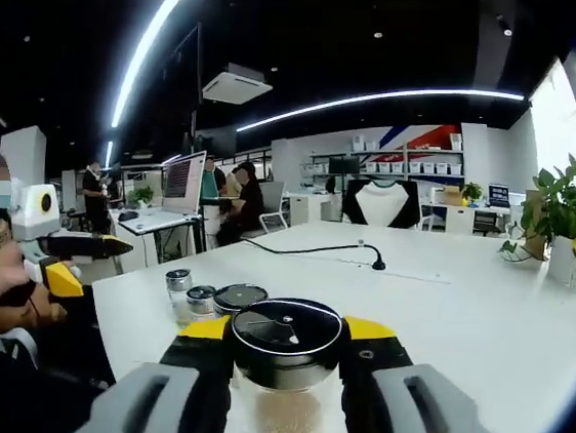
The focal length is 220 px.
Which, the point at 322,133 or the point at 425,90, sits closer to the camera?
the point at 425,90

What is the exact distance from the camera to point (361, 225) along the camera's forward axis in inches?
44.53

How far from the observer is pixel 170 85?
660 mm

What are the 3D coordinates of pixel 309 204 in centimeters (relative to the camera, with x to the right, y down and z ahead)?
(34.6, -19.6, 355.3)

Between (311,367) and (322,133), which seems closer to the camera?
(311,367)

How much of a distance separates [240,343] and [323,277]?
44.7 cm

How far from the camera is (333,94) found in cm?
373.3

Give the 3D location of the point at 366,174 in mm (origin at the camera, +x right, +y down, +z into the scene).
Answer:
(1928, -1029, 5006)

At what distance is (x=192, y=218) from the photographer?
71.5cm

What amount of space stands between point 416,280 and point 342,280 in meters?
0.18

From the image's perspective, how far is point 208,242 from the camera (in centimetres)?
218.9

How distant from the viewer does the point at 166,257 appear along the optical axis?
2.31m

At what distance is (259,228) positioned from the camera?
2.25 meters

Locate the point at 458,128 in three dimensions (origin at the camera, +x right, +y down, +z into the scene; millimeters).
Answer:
(3853, -2011, 3433)

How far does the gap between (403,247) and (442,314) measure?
1.440 ft

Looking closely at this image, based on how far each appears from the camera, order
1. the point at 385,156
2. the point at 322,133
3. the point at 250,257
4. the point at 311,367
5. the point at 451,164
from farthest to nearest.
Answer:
the point at 322,133
the point at 385,156
the point at 451,164
the point at 250,257
the point at 311,367

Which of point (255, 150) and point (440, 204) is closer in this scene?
point (440, 204)

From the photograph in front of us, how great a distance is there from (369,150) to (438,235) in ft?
15.18

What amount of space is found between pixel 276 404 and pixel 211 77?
337.2 centimetres

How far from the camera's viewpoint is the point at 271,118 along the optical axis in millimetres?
4455

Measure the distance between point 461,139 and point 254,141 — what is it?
17.513ft

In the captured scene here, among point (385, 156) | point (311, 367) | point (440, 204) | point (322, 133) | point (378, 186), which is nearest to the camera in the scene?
point (311, 367)

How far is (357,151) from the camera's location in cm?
501.9
